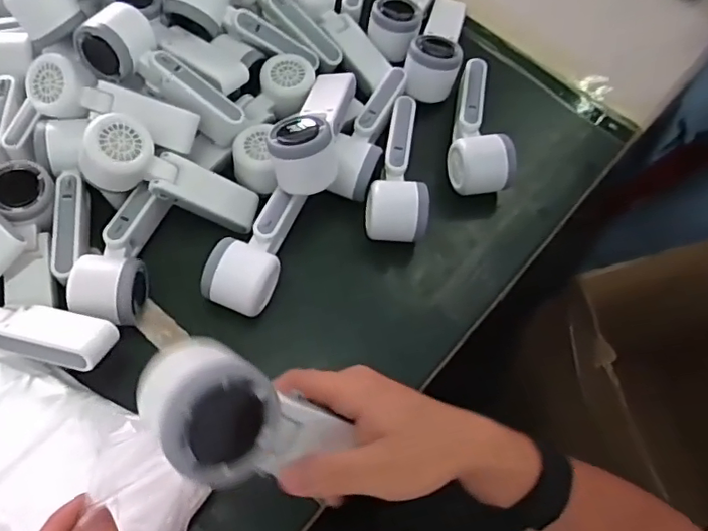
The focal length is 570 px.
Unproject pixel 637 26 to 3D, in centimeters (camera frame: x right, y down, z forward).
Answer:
(38.0, -32.1, 78.7)

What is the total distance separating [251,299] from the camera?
48.3 centimetres

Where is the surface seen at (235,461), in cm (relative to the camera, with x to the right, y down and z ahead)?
(-5.7, 9.4, 27.0)

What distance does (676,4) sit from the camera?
748mm

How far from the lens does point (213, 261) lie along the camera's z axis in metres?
0.49

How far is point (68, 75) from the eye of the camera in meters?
0.51

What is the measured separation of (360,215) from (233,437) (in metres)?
0.34

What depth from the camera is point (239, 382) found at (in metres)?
0.27

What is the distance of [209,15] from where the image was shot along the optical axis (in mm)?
569

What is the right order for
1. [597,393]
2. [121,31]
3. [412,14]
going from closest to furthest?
[121,31] → [412,14] → [597,393]

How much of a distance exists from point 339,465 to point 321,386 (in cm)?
4.4

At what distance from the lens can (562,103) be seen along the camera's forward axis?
0.66m

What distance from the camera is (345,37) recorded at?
65.3 centimetres

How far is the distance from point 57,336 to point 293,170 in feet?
0.78

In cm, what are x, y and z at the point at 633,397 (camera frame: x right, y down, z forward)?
(68.7, 32.7, 144.4)

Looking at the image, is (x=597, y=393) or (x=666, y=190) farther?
(x=666, y=190)

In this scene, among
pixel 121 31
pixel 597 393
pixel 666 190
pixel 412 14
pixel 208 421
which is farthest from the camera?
pixel 666 190

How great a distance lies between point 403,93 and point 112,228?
34.5cm

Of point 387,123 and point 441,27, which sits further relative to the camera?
point 441,27

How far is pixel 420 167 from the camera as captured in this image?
60.4cm

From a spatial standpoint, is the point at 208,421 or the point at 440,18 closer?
the point at 208,421

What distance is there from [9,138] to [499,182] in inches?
18.90

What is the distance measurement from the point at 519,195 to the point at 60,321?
0.46m
